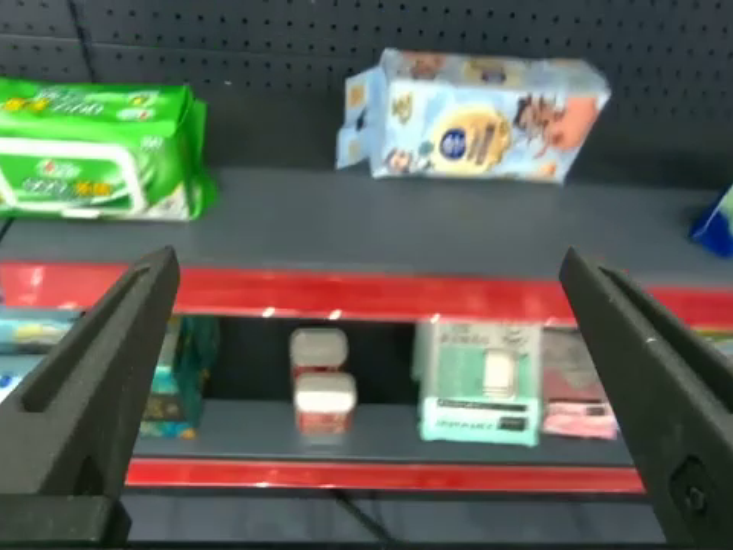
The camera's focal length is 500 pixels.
The estimated width of the white cartoon wipes pack at (452, 115) is 111 millimetres.
End to end, the white cartoon wipes pack at (452, 115) spans about 233 millimetres.
The camera sees the white cartoon wipes pack at (452, 115) at a depth of 458 millimetres.
